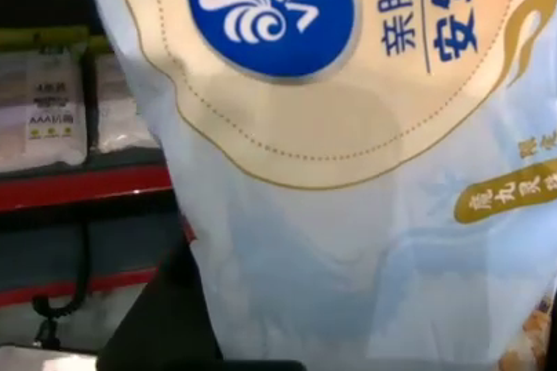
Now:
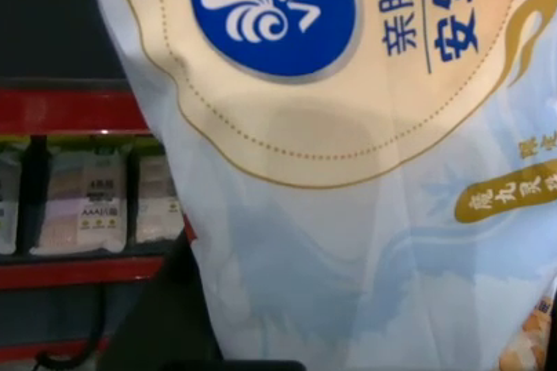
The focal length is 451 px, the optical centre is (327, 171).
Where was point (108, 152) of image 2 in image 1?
[56, 51]
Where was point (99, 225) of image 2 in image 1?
[52, 134]
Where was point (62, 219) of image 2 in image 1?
[6, 130]
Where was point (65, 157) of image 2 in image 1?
[4, 61]
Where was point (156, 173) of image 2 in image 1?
[116, 72]
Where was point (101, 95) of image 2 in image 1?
out of view
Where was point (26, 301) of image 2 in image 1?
[2, 245]
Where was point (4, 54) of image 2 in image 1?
out of view
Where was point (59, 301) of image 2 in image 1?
[39, 242]
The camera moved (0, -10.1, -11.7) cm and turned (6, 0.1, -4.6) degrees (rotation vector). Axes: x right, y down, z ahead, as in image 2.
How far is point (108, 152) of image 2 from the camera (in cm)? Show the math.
In image 1: (56, 51)
Lens distortion: small
With the camera's turn undone = (56, 51) rotated by (-6, -0.1, 4.6) degrees = (70, 80)
Parallax in y = 80 - 152 = -72 px
Pixels from centre = 80 - 171 = -91 px
Depth = (focal length * move down - pixels from centre * move ahead) / parallax = (451 * (-10.1) - (-91) * (-11.7)) / (-72) = (-4555.1 - 1064.7) / (-72) = -5619.8 / (-72) = 78.1 cm
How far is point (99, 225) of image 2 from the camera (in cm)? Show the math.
In image 1: (52, 134)
Lens distortion: small
With the camera's turn undone = (52, 134) rotated by (-6, -0.1, 4.6) degrees = (54, 159)
Parallax in y = 159 - 225 = -66 px
Pixels from centre = 159 - 171 = -12 px
Depth = (focal length * move down - pixels from centre * move ahead) / parallax = (451 * (-10.1) - (-12) * (-11.7)) / (-66) = (-4555.1 - 140.4) / (-66) = -4695.5 / (-66) = 71.1 cm
